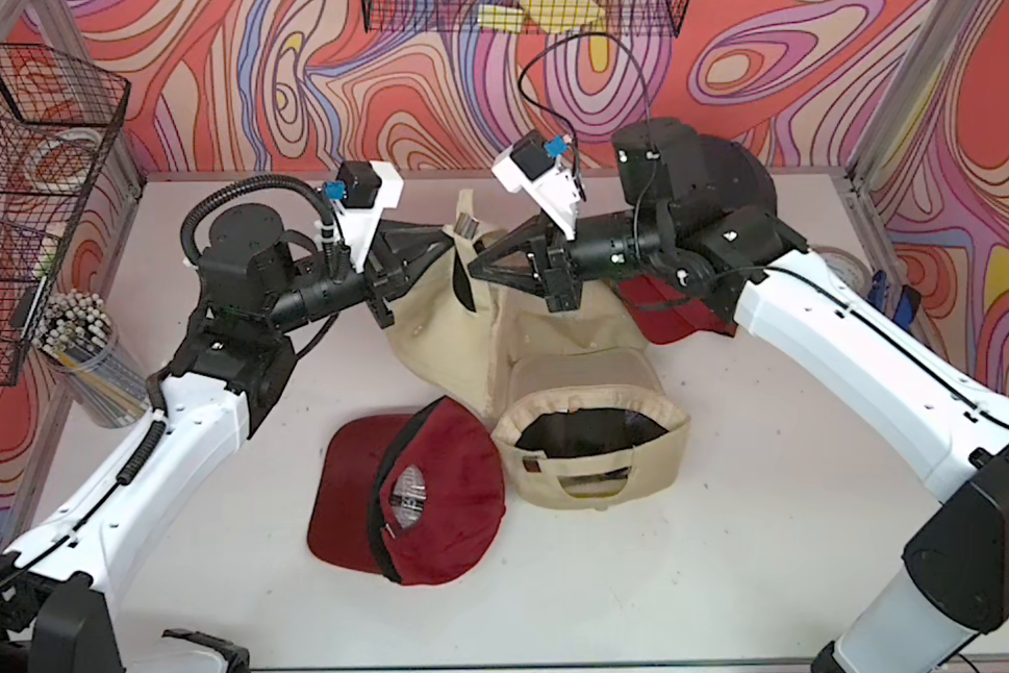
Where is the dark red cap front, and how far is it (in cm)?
(419, 497), 89.0 cm
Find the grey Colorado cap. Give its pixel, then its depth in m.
(700, 173), 0.603 m
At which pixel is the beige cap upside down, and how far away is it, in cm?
(576, 430), 89.2 cm
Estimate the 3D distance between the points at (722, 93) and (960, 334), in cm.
46.8
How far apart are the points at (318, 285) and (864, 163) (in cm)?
98.2
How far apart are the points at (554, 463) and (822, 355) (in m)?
0.328
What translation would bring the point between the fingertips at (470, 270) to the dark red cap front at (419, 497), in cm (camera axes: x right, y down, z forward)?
-5.8, 27.0, 17.8
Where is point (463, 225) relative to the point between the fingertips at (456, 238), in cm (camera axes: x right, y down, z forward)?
0.7, -1.1, -1.4
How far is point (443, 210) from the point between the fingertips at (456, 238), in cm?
3.4
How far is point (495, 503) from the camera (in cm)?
85.2
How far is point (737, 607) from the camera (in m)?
0.829
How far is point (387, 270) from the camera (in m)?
0.643
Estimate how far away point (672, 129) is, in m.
0.603
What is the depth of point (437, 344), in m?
0.719
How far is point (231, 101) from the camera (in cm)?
116.1
